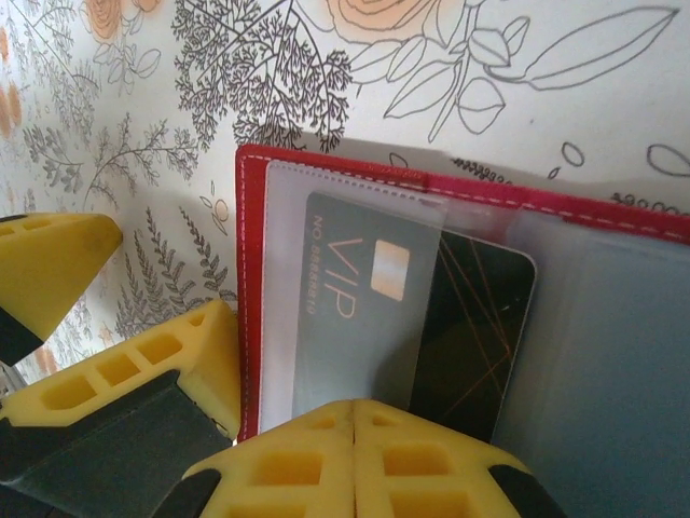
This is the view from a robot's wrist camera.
the credit card near (479, 312) camera distance: 7.9cm
the card holder near (247, 308) camera distance: 12.9cm
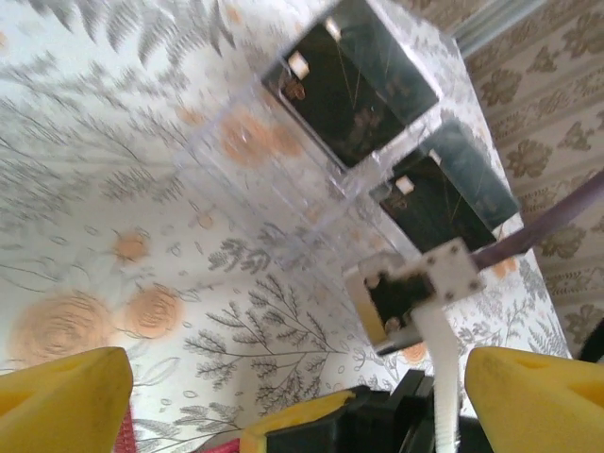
pixel (41, 325) camera distance: 16.8cm
pixel (35, 345) camera distance: 16.5cm
